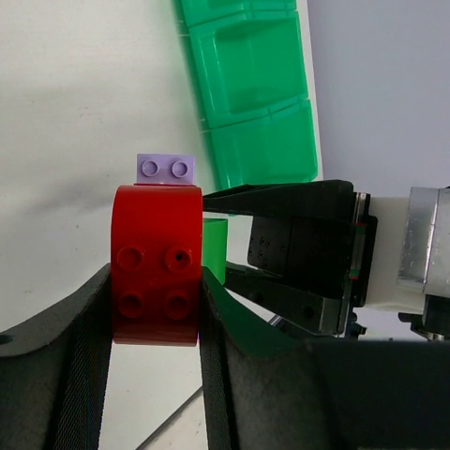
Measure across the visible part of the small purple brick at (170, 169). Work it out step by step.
True span ≈ 3.1 cm
Opposite edges: (137, 168), (194, 170)
Span in the image = √((194 - 137)² + (170 - 168)²) = 57 px
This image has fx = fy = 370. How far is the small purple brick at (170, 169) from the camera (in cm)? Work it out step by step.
Distance = focal length · true span / span in the image = 370 · 3.1 / 57 = 20.1 cm
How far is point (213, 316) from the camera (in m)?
0.095
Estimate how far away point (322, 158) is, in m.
0.809
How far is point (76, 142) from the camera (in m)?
0.360
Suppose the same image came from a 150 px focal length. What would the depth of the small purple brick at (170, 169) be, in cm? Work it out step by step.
Distance = focal length · true span / span in the image = 150 · 3.1 / 57 = 8.2 cm
